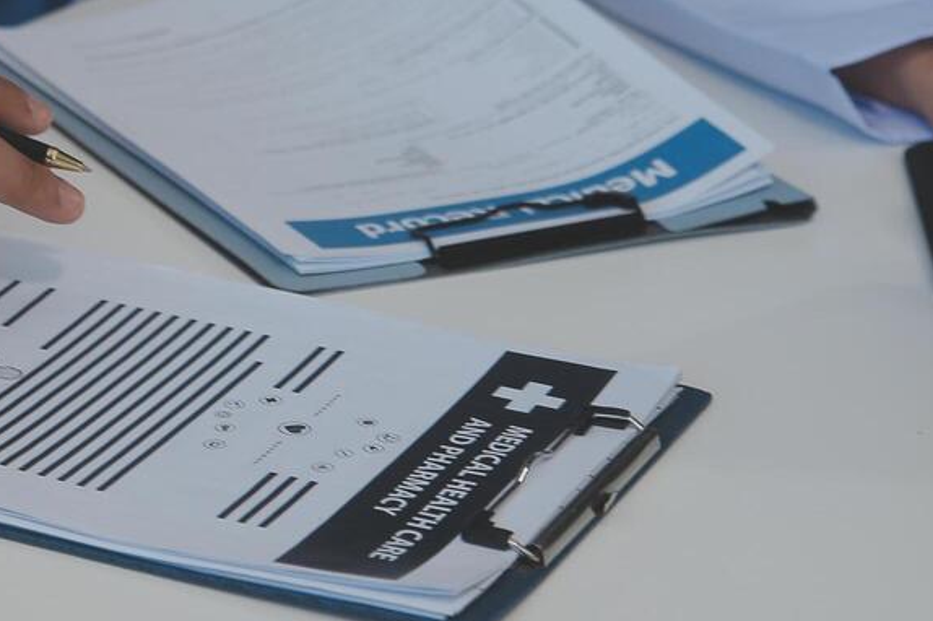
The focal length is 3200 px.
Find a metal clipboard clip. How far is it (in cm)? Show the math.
Position in the image: (555, 233)
Edge pixels: (421, 244), (641, 208)
Apparent size = sqrt((641 - 421)^2 + (244 - 208)^2) = 223 px
Physical size ≈ 7.6 cm
Depth = focal length * physical size / apparent size = 3200 * 7.6 / 223 = 109.1 cm
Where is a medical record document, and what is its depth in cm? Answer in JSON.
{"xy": [168, 421], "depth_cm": 95.2}
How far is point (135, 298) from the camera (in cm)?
102.7
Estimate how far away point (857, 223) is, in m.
1.118
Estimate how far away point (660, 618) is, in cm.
88.6
